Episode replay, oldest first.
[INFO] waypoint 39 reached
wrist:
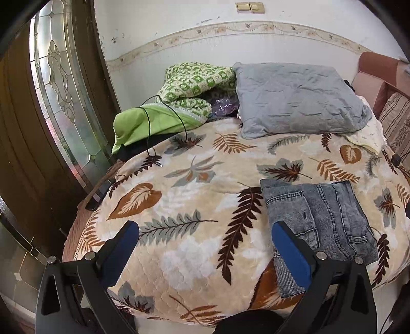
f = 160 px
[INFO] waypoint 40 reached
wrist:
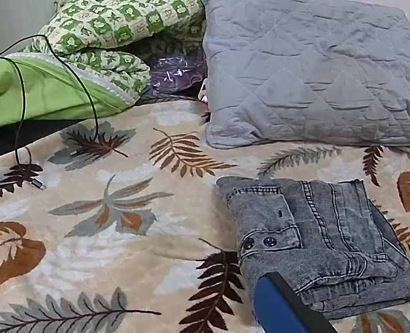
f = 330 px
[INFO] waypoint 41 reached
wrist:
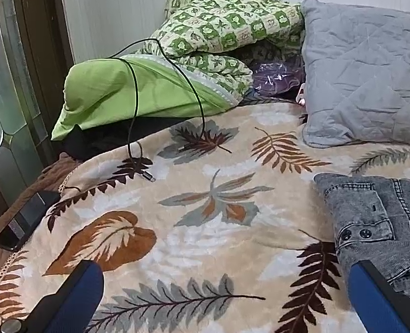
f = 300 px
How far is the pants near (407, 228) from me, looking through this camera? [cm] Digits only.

31.5

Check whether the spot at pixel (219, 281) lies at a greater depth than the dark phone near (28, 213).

no

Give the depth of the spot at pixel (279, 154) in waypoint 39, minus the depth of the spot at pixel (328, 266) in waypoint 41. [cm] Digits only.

12.3

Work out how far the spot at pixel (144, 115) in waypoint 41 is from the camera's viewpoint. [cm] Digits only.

60.7

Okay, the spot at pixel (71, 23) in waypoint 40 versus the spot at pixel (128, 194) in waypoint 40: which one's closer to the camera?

spot at pixel (128, 194) in waypoint 40

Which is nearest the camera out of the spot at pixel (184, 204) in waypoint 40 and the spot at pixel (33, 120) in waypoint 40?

spot at pixel (184, 204) in waypoint 40

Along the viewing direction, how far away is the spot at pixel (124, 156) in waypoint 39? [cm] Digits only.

57.8

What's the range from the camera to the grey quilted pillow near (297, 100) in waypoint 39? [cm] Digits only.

48.6

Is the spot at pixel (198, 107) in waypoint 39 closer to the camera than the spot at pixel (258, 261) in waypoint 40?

no

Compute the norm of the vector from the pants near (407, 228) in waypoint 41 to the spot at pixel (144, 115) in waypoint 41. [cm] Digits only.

51.4

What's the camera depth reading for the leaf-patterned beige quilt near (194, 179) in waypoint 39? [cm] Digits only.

43.1

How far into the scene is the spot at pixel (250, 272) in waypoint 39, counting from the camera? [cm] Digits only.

22.2

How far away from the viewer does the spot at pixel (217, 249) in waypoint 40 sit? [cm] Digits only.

41.6

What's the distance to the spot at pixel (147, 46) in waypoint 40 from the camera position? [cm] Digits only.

82.1

